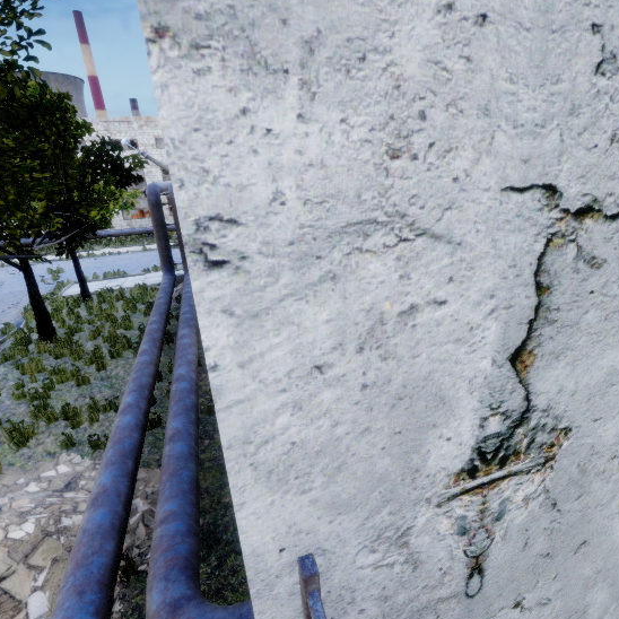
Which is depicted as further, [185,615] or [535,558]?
[185,615]

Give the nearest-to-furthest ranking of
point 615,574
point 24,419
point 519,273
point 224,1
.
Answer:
point 224,1 < point 519,273 < point 615,574 < point 24,419

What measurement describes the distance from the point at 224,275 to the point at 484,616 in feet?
8.69

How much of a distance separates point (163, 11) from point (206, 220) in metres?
0.49

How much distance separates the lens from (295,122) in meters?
1.01

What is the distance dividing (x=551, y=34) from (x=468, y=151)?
46 centimetres

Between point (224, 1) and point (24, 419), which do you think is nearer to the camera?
point (224, 1)

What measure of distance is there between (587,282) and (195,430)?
6.63 m

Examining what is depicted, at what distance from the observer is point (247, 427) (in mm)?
1296

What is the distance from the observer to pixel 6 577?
4976 millimetres

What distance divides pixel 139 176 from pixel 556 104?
15.2m

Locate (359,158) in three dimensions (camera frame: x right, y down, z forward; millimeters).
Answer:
(158, -465, 1094)

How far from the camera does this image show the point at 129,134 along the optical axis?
35.9 metres

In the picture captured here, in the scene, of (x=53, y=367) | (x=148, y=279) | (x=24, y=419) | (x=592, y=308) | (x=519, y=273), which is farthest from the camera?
(x=148, y=279)

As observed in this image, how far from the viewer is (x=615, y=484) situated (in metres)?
2.19

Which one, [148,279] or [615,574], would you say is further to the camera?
[148,279]

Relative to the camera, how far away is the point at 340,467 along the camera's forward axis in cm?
148

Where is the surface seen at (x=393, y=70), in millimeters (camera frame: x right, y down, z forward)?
(250, -705, 1036)

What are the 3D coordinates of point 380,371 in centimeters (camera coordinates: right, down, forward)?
(28, 24, 138)

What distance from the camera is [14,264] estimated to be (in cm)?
1271

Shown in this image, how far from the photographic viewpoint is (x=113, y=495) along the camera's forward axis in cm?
540

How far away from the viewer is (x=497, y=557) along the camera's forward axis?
206 cm

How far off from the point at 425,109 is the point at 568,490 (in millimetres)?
2252
